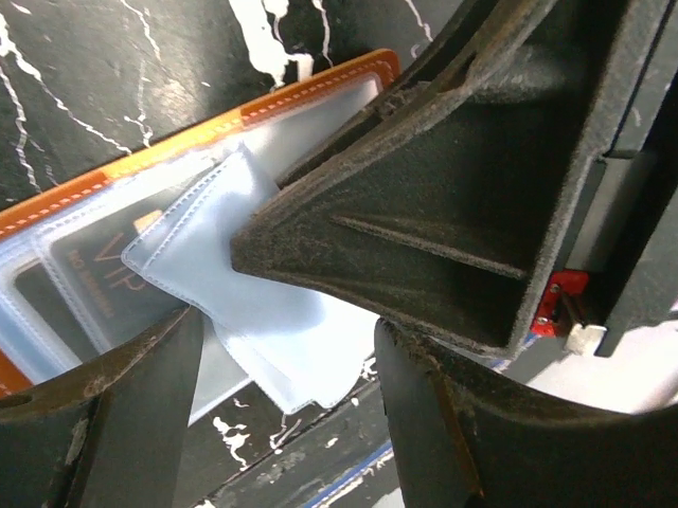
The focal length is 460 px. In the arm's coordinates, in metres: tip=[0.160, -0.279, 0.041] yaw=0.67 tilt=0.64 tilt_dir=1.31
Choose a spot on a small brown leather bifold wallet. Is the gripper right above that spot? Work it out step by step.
Small brown leather bifold wallet: at (20, 291)
Spot straight below the gripper: (251, 279)
Offset right in the picture ≈ -0.071 m
Offset up in the picture ≈ 0.018 m, ignoring height (the point only appears below the landing spot because of the viewpoint)
Picture right, in the arm's axes = (cos(yaw), sin(yaw)) = (cos(0.67), sin(0.67)) = (0.784, 0.621)
Picture up, in the arm's axes = (-sin(yaw), cos(yaw)) = (-0.621, 0.784)
Move = offset right × picture right + offset up × picture up = -0.071 × (0.784, 0.621) + 0.018 × (-0.621, 0.784) = (-0.067, -0.030) m
New position = tip + move = (0.160, -0.279) + (-0.067, -0.030) = (0.093, -0.309) m
Length of the move = √((-0.067)² + (-0.030)²) = 0.073 m
Lined up (within 0.02 m)? 0.073 ≥ 0.02, so no
